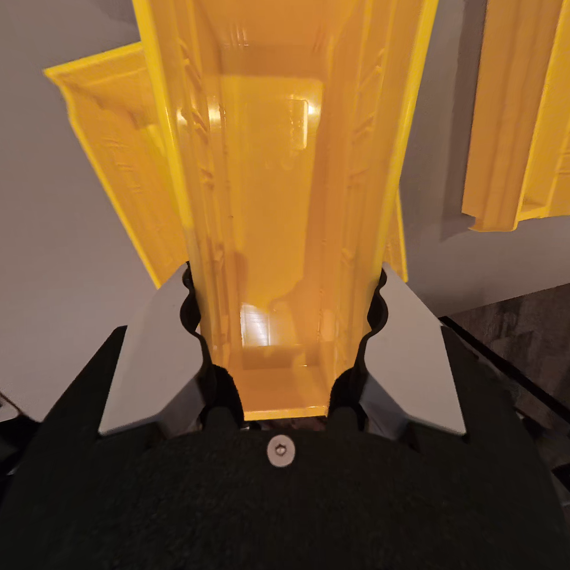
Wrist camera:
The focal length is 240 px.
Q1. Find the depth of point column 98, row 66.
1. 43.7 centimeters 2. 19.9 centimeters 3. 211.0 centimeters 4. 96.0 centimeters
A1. 2.

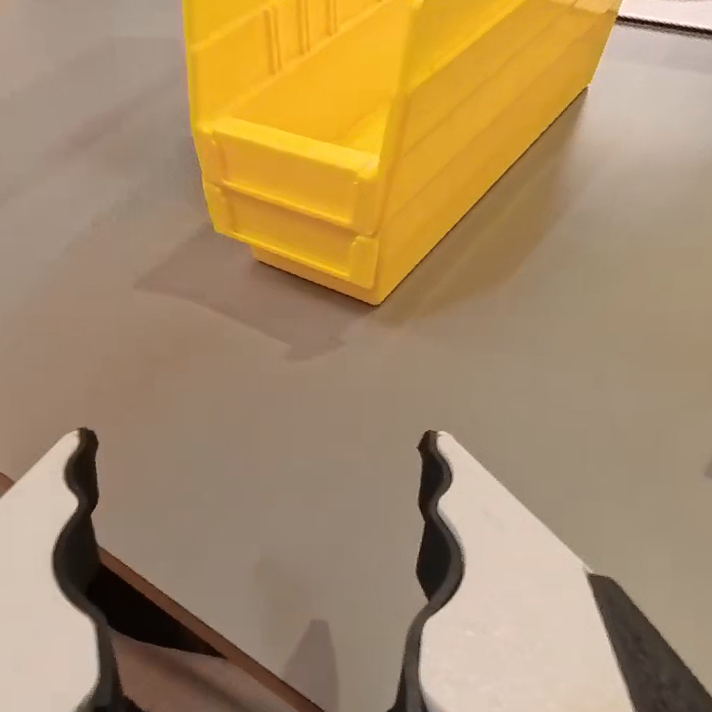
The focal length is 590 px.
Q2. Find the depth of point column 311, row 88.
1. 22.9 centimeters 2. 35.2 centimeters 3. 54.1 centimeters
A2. 2.

